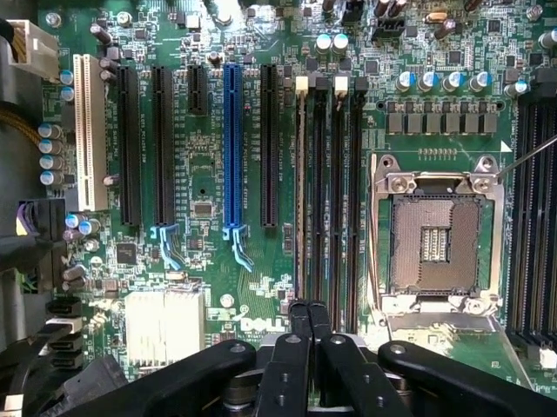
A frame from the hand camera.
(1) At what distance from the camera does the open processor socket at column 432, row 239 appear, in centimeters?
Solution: 19.7
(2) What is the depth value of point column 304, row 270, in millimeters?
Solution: 201
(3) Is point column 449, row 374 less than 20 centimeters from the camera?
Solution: Yes.
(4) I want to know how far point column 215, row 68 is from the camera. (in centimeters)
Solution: 19.7
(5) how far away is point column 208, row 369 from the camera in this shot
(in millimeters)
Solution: 90
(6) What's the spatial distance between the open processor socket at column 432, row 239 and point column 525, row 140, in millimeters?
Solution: 73
